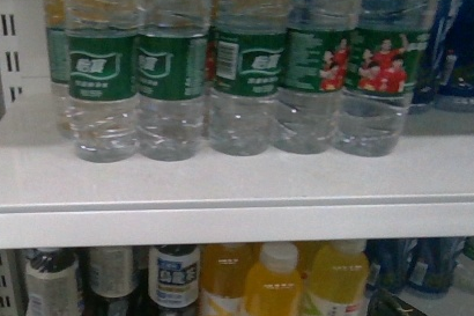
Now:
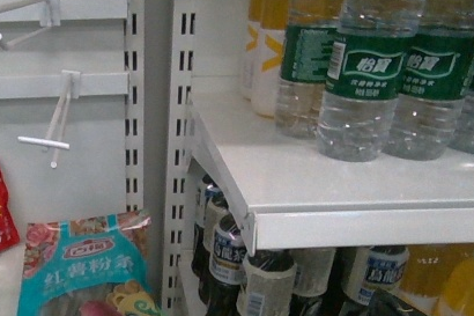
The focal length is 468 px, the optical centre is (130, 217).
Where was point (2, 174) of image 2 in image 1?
out of view
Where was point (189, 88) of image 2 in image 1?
[20, 89]
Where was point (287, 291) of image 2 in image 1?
[65, 291]
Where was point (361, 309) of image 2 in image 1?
[161, 310]
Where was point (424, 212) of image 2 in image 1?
[120, 213]
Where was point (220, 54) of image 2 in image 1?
[47, 56]
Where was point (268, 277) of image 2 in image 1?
[41, 278]
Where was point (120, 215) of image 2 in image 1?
out of view
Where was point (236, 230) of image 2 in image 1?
hidden
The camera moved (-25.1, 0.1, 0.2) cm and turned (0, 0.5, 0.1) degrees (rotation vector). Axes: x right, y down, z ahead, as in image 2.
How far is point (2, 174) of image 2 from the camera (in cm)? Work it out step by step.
Match in image 1: out of view, so can't triangulate
Estimated depth ≈ 72.2 cm
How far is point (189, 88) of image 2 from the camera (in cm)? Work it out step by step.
Match in image 1: (20, 89)
Lens distortion: small
Without the rotation = (20, 89) rotated by (0, -0.5, -0.1) degrees = (15, 89)
Disparity in x = 15 - 189 = -174 px
Pixels from centre = 15 - 130 = -115 px
Depth = (focal length · move right - pixels from centre · move ahead) / disparity = (468 · (-25.1) - (-115) · 0.2) / (-174) = (-11746.8 - (-23)) / (-174) = -11723.8 / (-174) = 67.4 cm
